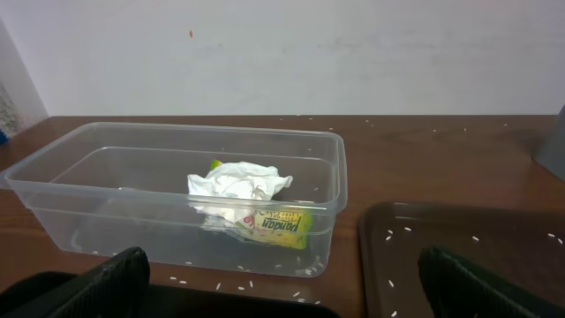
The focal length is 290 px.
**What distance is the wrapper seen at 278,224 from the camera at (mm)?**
234 mm

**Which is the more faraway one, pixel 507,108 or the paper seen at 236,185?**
Pixel 507,108

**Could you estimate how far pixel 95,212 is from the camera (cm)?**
25.7 cm

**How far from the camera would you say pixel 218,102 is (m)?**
0.612 m

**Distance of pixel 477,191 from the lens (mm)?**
388 mm

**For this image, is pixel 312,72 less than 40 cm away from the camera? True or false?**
False

